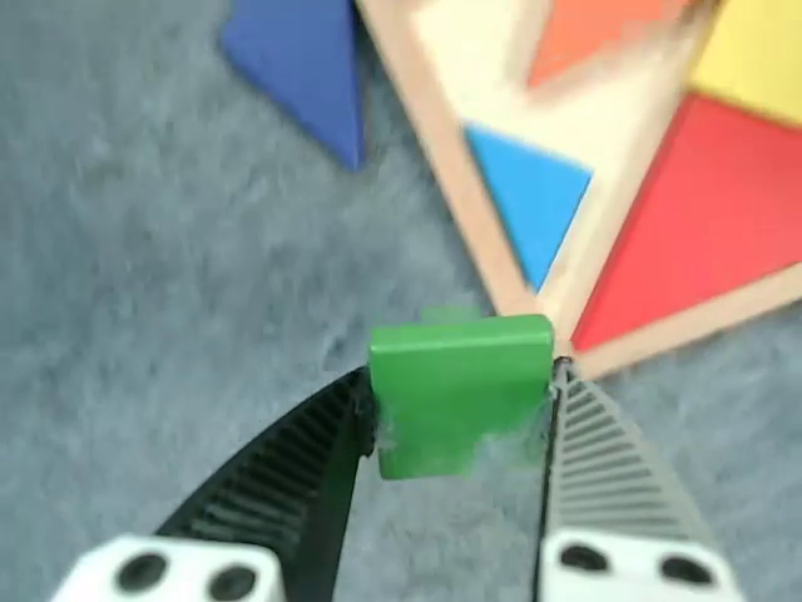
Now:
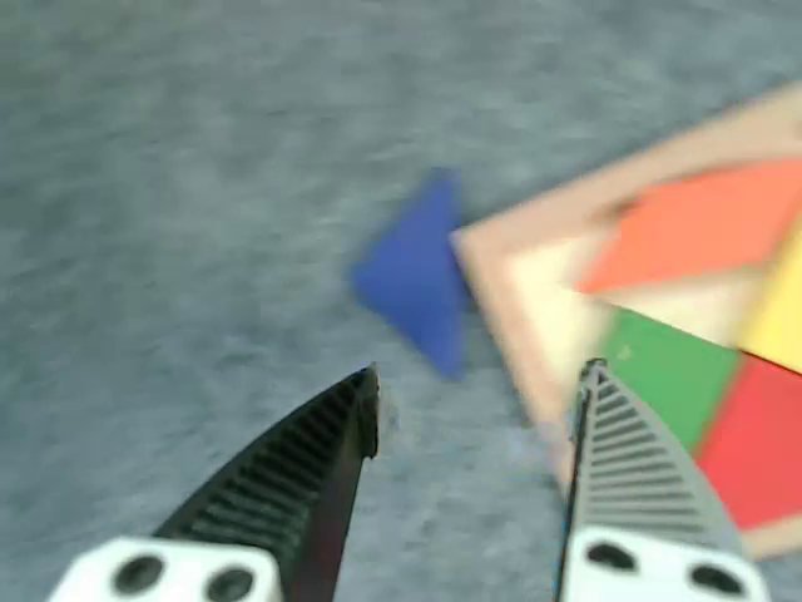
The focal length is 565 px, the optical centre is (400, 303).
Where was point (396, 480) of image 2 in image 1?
[309, 299]
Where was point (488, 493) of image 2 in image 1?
[410, 303]
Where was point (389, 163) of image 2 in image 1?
out of view
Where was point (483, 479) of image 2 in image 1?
[403, 289]
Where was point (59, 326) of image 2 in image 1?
out of view
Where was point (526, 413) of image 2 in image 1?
[447, 207]
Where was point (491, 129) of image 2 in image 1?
out of view
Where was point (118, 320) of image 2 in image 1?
out of view
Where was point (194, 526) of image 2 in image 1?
on the gripper
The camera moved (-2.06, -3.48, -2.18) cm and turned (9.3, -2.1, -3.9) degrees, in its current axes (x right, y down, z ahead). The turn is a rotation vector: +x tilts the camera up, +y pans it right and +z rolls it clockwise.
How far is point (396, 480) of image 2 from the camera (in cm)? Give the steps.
In image 1: (309, 299)
Lens distortion: small
Without the rotation = (309, 299) rotated by (-9.3, 2.1, 3.9) degrees = (327, 386)
Shift in y = 386 - 480 = -94 px
Pixels from centre = 386 - 303 = 83 px
Depth = (focal length · move down - pixels from centre · move ahead) / shift = (565 · (-3.48) - 83 · (-2.18)) / (-94) = (-1966.2 - (-180.94)) / (-94) = -1785.26 / (-94) = 19.0 cm
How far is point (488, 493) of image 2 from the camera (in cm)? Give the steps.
In image 1: (410, 303)
Lens distortion: small
Without the rotation = (410, 303) rotated by (-9.3, 2.1, 3.9) degrees = (428, 397)
Shift in y = 397 - 493 = -96 px
Pixels from centre = 397 - 303 = 94 px
Depth = (focal length · move down - pixels from centre · move ahead) / shift = (565 · (-3.48) - 94 · (-2.18)) / (-96) = (-1966.2 - (-204.92)) / (-96) = -1761.28 / (-96) = 18.3 cm
